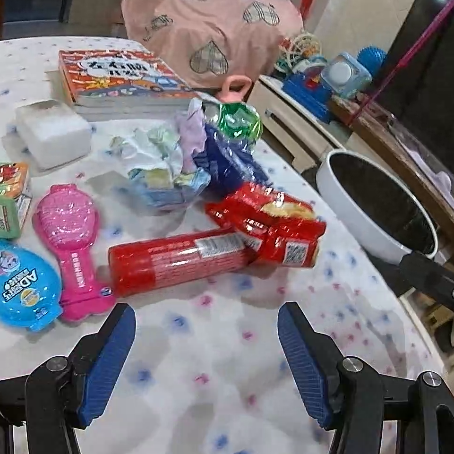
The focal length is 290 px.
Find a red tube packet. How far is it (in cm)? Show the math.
Position in the image: (274, 222)
Edges: (205, 205), (318, 241)
Apparent span = √((318 − 205)² + (241 − 205)²) = 119 px
Actual span ≈ 8.2 cm
Distance = focal length × actual span / apparent span = 290 × 8.2 / 119 = 20.0 cm
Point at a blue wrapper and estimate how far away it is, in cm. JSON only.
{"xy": [19, 284], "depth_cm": 13.5}
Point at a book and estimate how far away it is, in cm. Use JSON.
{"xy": [114, 83], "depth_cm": 29.7}
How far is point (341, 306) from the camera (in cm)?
22.0
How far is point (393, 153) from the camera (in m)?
0.828
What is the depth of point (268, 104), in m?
1.309
